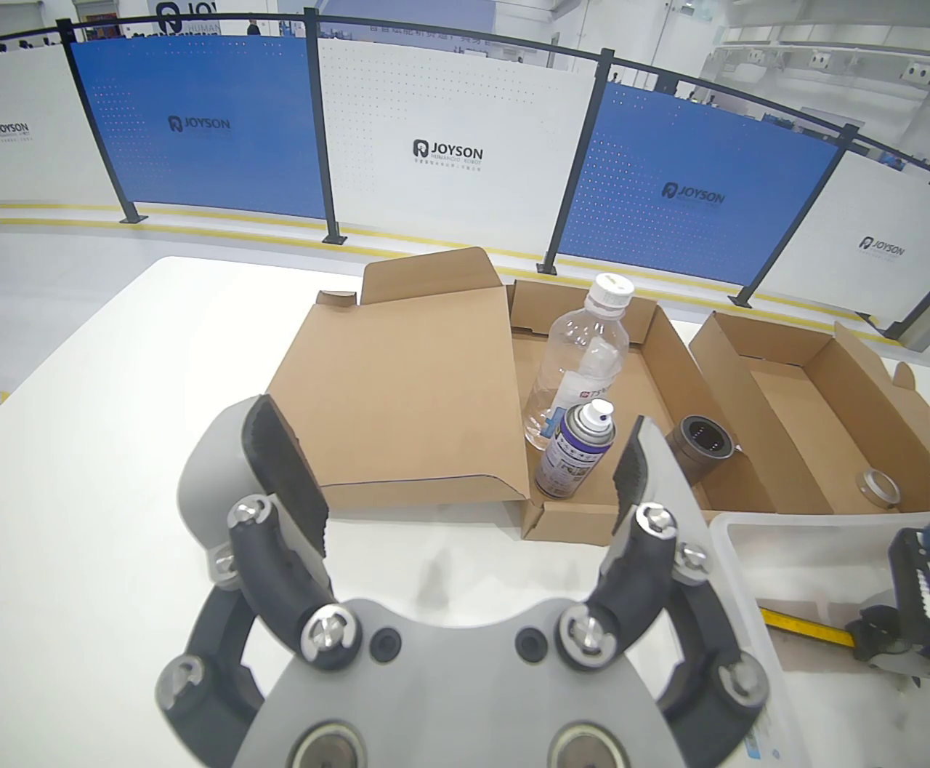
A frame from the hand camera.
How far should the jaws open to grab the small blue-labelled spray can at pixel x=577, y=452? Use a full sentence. The estimated width of the small blue-labelled spray can at pixel x=577, y=452 is 4.0 cm.
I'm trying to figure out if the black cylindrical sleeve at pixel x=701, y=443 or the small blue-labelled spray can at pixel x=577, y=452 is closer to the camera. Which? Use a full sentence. Checking the black cylindrical sleeve at pixel x=701, y=443 against the small blue-labelled spray can at pixel x=577, y=452, the one with less depth is the small blue-labelled spray can.
